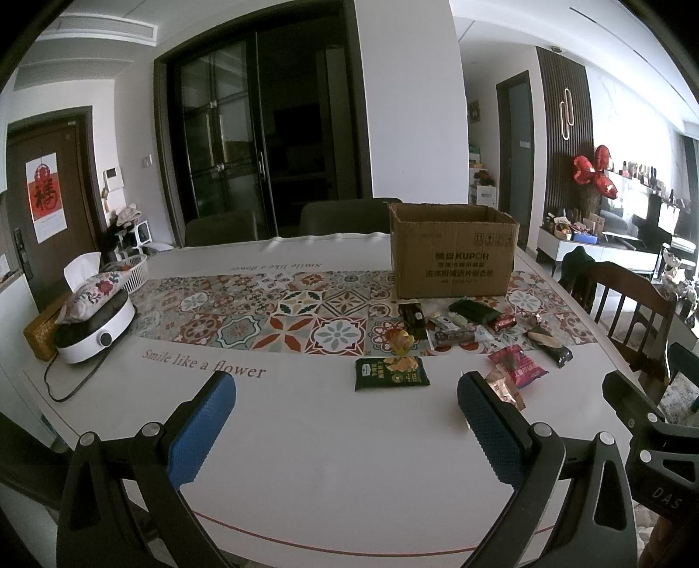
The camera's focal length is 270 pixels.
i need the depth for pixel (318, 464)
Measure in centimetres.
23.5 cm
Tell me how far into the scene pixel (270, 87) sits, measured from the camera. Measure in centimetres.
133.8 cm
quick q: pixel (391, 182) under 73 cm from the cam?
no
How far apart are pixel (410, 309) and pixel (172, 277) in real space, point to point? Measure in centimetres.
72.9 cm
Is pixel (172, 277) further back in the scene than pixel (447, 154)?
no
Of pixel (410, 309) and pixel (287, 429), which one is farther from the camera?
pixel (410, 309)
